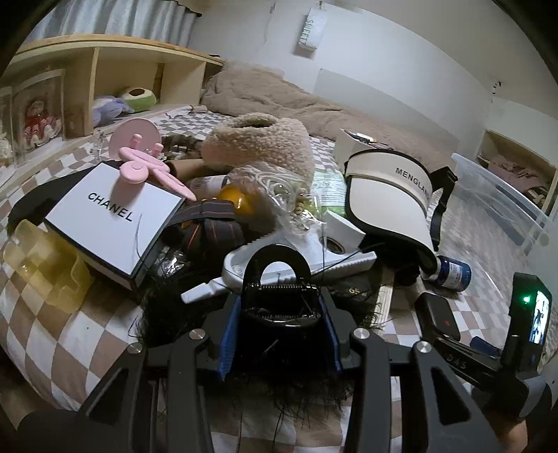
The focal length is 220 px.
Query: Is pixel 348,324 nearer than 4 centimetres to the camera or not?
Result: No
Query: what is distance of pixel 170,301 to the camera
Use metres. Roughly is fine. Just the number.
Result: 0.12
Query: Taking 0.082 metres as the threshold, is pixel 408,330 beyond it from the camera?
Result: Yes
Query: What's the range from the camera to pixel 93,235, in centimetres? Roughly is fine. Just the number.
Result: 12
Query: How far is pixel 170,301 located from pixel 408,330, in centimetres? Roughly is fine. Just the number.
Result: 23
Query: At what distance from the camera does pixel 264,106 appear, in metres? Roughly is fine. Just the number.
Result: 0.87
